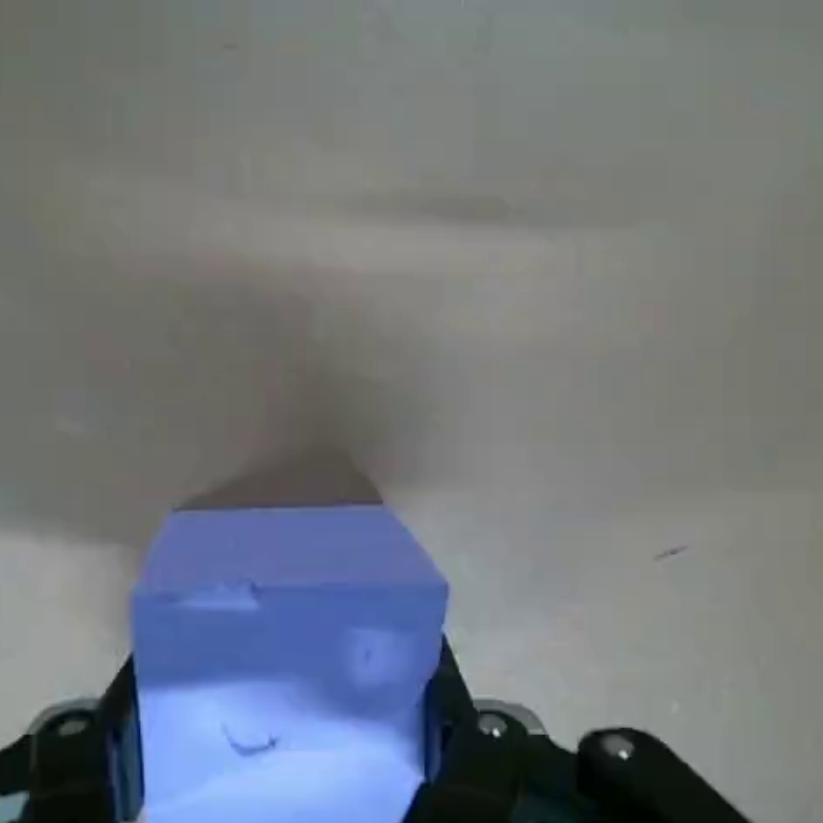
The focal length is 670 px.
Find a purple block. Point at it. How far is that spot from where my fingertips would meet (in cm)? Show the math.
Where the fingertips would meet: at (299, 653), depth: about 15.6 cm
Purple block: at (290, 622), depth: about 12.2 cm
Forward = object depth - fingertip depth = 12.2 - 15.6 = -3.4 cm
Right of the fingertips: about 0.0 cm
Down from the fingertips: about -1.7 cm
Straight-line distance = sqrt(forward^2 + right^2 + down^2) = sqrt((-3.4)^2 + 0.0^2 + (-1.7)^2) = 3.8 cm
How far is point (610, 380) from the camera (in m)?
0.190
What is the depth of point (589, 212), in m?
0.183
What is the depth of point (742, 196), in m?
0.188
